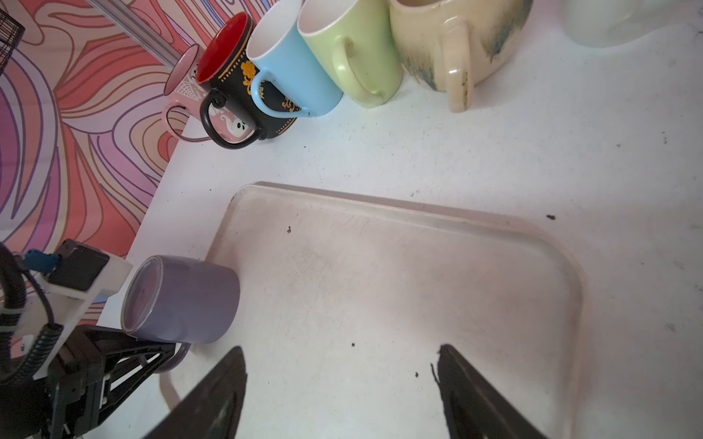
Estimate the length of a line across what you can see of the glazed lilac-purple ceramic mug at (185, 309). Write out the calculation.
Actual size ≈ 11.1 cm
Edge pixels: (146, 260), (211, 342)
Size in the image = sqrt((211 - 146)^2 + (342 - 260)^2) = 105 px
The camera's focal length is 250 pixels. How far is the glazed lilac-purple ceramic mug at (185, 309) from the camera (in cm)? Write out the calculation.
Distance = focal length * actual size / size in the image = 250 * 11.1 / 105 = 26.4 cm
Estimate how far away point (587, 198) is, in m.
0.16
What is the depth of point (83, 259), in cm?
19.9
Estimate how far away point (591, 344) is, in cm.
13.4
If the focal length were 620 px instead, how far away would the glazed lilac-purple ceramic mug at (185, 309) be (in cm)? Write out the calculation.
Distance = focal length * actual size / size in the image = 620 * 11.1 / 105 = 65.5 cm
